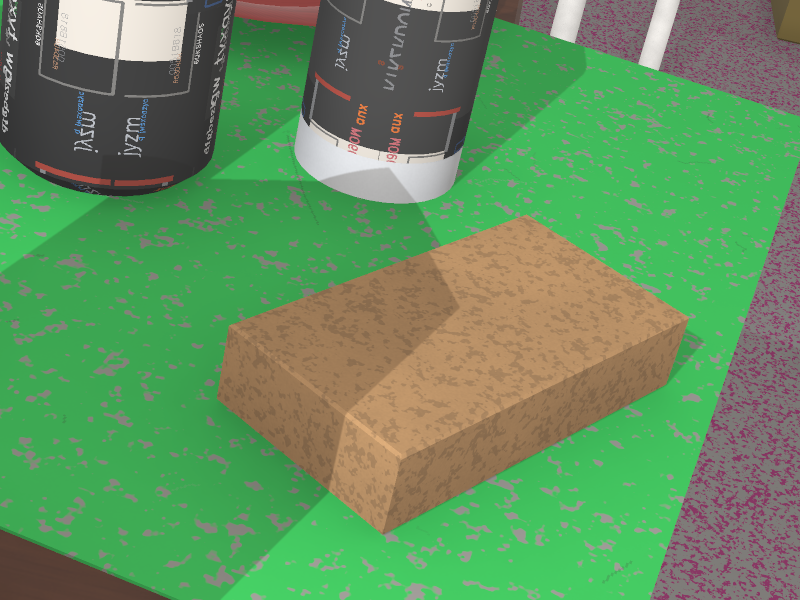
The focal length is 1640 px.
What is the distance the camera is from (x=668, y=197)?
22.66 inches

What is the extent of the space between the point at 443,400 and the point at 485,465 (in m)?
0.024

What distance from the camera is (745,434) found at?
163.9 centimetres

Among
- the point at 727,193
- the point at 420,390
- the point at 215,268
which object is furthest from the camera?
the point at 727,193

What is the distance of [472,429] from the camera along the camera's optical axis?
0.401m

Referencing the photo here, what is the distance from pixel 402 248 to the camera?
1.676 ft

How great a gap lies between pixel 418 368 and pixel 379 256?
9.6cm

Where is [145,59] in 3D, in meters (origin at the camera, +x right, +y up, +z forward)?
(-0.073, 0.069, 0.474)

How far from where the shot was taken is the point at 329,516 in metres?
0.398

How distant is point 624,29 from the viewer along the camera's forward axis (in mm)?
2480

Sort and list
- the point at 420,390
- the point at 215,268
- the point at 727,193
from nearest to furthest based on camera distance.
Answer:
the point at 420,390, the point at 215,268, the point at 727,193

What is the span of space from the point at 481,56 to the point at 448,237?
0.059 metres

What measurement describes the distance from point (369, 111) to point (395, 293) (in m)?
0.095

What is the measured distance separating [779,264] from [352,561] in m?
1.636

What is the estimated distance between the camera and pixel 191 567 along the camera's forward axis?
14.72 inches

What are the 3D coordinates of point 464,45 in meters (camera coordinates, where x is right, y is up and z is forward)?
(0.020, 0.079, 0.510)

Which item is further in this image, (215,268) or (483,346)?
(215,268)

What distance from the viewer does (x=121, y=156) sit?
1.606ft

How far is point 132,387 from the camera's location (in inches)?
16.75

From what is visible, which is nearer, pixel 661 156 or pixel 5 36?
pixel 5 36

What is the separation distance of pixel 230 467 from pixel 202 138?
137mm

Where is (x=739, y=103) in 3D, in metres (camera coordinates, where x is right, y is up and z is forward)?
(0.136, 0.079, 0.657)
